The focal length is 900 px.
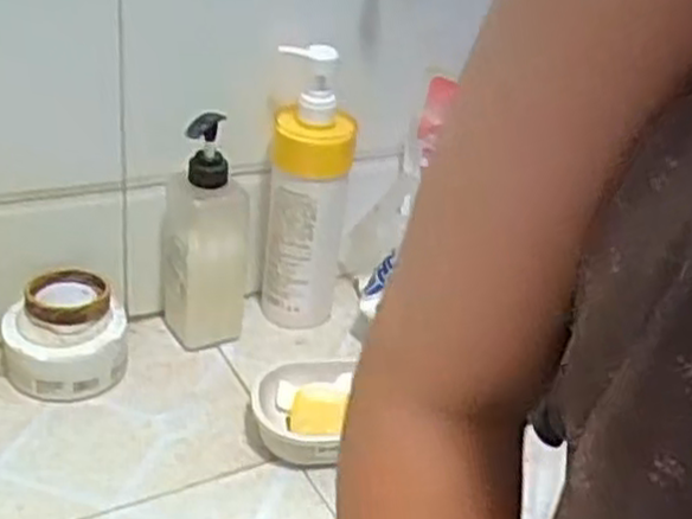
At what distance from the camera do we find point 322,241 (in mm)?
897

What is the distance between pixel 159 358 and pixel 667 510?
0.715 meters

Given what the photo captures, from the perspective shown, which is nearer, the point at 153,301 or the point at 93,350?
the point at 93,350

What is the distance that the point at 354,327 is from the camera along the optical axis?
0.946m

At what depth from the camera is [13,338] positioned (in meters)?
0.787

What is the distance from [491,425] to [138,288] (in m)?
0.661

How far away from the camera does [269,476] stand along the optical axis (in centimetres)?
74.4

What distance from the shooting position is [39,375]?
0.780m

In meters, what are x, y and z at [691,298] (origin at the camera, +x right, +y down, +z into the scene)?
(0.080, 0.009, 0.204)

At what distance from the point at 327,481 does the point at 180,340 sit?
22.8 cm

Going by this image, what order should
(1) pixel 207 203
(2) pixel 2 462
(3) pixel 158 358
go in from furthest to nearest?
(3) pixel 158 358 > (1) pixel 207 203 > (2) pixel 2 462

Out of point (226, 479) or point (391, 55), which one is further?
point (391, 55)

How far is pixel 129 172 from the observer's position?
0.861m

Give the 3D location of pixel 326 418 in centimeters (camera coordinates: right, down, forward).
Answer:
(-1.6, 13.5, 76.1)

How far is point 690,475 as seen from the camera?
213 mm

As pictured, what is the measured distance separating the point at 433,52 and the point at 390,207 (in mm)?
292

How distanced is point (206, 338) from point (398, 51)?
1.342 ft

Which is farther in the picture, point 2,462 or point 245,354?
point 245,354

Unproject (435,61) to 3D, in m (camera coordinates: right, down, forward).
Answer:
(0.112, -0.247, 1.124)

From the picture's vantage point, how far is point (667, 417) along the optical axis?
21.2 centimetres

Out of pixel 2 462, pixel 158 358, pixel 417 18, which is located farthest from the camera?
pixel 417 18

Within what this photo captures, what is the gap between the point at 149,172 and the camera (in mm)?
854

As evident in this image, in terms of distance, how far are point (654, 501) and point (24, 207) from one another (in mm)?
695
